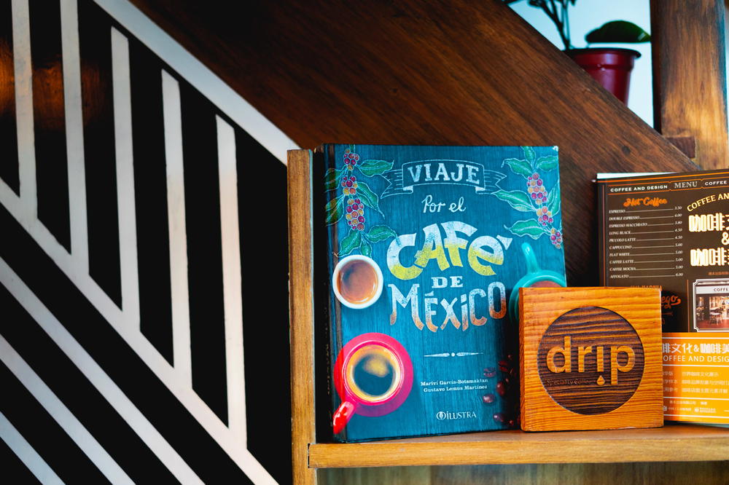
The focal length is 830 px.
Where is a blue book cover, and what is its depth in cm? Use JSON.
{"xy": [431, 282], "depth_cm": 82.4}
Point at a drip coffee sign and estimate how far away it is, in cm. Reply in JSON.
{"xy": [590, 357], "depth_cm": 80.8}
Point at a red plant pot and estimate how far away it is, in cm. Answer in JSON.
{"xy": [608, 67], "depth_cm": 103.8}
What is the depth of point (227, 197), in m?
1.095
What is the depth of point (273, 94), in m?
1.043
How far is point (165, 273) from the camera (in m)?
1.107
